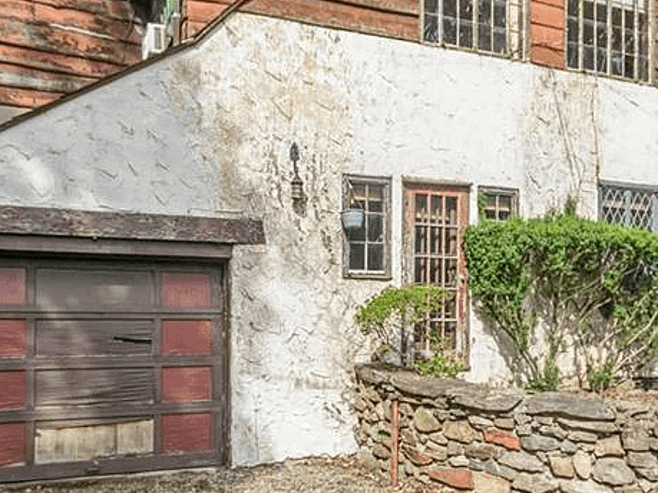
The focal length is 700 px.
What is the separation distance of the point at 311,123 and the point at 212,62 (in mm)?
1257

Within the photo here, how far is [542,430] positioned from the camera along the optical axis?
6.17m

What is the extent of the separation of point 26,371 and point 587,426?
5033 mm

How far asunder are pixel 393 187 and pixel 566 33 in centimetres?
343

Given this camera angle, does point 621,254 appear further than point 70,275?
Yes

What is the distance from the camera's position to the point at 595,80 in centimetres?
924

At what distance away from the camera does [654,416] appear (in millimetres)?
5813

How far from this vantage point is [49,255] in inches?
265

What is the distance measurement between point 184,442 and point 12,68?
5357mm

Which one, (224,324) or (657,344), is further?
(657,344)

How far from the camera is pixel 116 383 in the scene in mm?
7030

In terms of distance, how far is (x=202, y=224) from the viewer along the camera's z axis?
7141 mm

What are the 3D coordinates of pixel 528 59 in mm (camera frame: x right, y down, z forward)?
(2579, -2428, 8829)

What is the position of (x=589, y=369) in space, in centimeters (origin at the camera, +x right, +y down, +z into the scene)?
(331, 153, 892)

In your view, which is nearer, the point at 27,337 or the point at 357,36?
the point at 27,337

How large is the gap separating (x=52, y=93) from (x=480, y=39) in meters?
5.66

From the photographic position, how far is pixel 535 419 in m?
6.19

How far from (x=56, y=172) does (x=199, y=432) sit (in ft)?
9.64

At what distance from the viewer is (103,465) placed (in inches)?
275

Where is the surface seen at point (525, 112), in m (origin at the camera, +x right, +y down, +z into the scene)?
(2.51, -1.73, 8.79)

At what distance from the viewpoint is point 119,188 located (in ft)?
22.4
